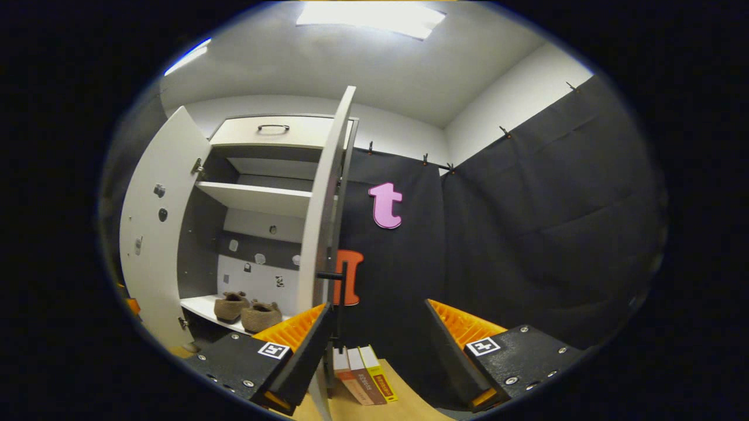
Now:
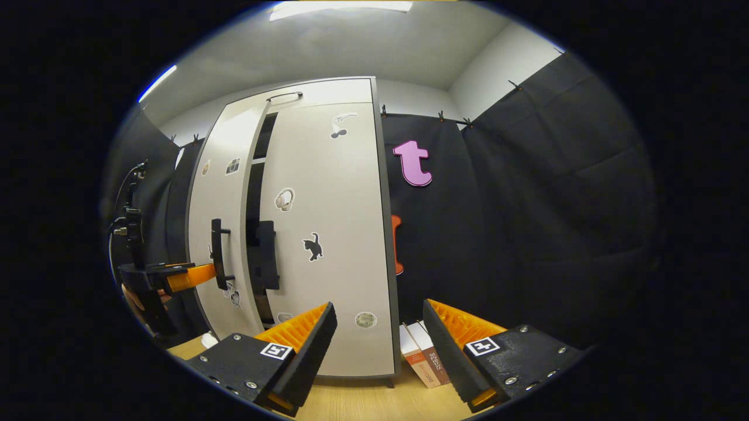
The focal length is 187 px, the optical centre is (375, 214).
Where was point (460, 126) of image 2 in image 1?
[441, 171]
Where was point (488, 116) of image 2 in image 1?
[471, 164]
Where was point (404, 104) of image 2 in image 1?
[393, 142]
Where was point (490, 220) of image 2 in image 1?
[452, 267]
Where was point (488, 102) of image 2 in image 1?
[475, 148]
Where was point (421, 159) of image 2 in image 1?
[394, 202]
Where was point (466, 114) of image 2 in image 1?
[454, 158]
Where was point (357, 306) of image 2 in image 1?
hidden
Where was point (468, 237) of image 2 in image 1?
[426, 281]
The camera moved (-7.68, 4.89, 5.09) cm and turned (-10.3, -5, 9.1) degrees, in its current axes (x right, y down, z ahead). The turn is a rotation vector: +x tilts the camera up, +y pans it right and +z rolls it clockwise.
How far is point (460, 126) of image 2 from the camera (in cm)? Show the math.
In image 1: (441, 171)
Lens distortion: too large to triangulate
Depth by eye ≈ 103.7 cm
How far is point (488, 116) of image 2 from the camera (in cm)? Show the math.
In image 1: (471, 164)
Lens distortion: too large to triangulate
Depth by eye ≈ 76.5 cm
